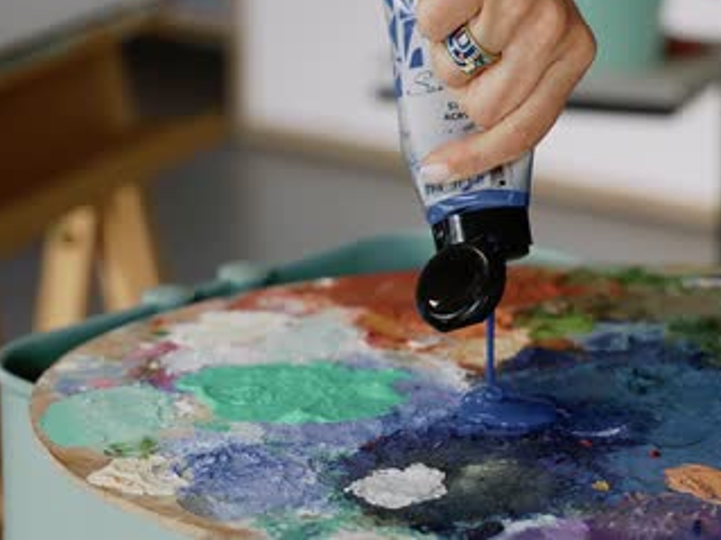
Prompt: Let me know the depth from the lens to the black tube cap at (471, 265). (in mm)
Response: 1052 mm, roughly.

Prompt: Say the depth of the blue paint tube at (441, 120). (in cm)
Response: Somewhere near 106.3 cm.

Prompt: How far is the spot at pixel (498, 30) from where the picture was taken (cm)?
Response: It's about 105.2 cm away.

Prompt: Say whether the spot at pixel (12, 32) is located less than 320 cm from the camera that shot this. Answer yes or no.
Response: yes

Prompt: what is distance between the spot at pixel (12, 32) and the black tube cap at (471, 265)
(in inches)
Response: Looks like 19.7 in.

